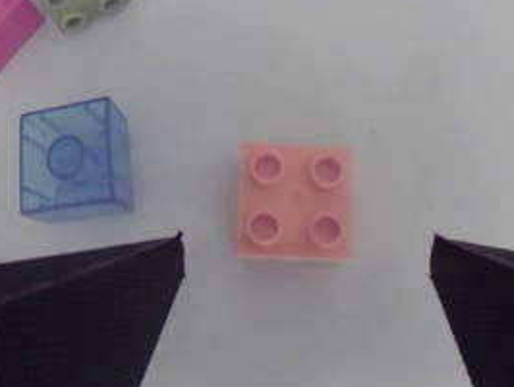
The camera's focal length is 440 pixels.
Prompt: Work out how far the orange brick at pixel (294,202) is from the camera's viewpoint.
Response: around 11.7 centimetres

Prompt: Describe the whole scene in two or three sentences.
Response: A few toy building blocks lie on a plain, pale surface: a salmon-coloured one with four studs near the middle, and a see-through blue one to its left. Parts of a green block and a bright pink object show at the top left corner. Two dark gripper fingers reach in from the lower left and lower right.

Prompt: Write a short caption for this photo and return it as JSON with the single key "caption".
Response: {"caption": "Toy blocks on a pale surface, seen between two gripper fingers"}

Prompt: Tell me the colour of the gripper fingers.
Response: The gripper fingers are black.

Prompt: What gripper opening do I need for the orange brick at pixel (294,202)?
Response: around 3.0 centimetres

